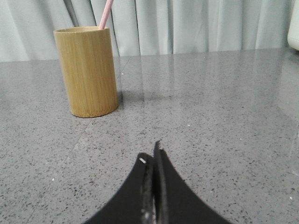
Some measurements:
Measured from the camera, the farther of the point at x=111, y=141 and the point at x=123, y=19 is the point at x=123, y=19.
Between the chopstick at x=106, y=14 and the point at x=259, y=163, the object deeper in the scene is the chopstick at x=106, y=14.
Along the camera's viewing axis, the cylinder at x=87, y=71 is 0.334 m out.
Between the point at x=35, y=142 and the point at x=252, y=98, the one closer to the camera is the point at x=35, y=142.
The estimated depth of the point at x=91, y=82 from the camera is 0.342 m.
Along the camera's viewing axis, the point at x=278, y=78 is 0.473 m out.
